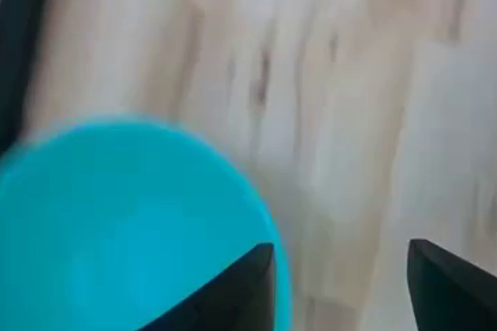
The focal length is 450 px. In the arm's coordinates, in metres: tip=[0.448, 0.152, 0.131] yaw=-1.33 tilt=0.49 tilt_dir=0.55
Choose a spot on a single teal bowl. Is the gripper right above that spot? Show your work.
Single teal bowl: at (107, 241)
Where the gripper would land: (358, 247)
Offset right in the picture ≈ -0.128 m
Offset up in the picture ≈ 0.004 m
Picture right, in the arm's axes = (cos(yaw), sin(yaw)) = (cos(-1.33), sin(-1.33)) = (0.238, -0.971)
Picture up, in the arm's axes = (-sin(yaw), cos(yaw)) = (0.971, 0.238)
Move = offset right × picture right + offset up × picture up = -0.128 × (0.238, -0.971) + 0.004 × (0.971, 0.238) = (-0.027, 0.125) m
Goal = tip + move = (0.448, 0.152) + (-0.027, 0.125) = (0.421, 0.277) m
Length of the move = √((-0.027)² + 0.125²) = 0.128 m
Lined up (within 0.02 m)? 0.128 ≥ 0.02, so no
